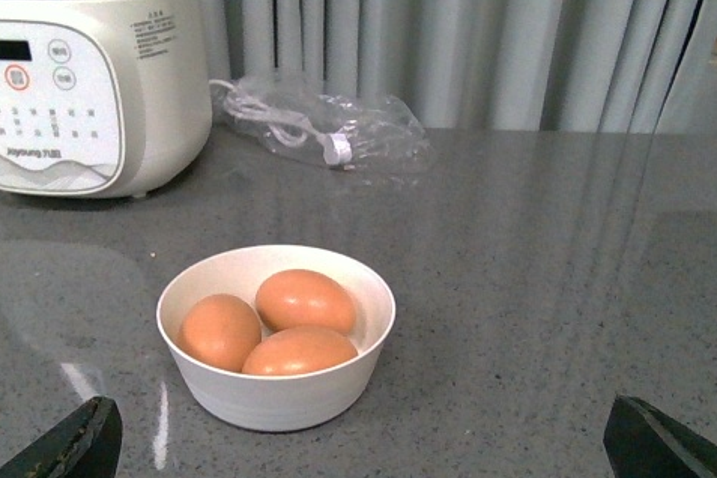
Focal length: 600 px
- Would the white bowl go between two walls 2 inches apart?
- no
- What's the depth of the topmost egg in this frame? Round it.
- around 13 inches
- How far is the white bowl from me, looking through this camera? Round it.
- around 10 inches
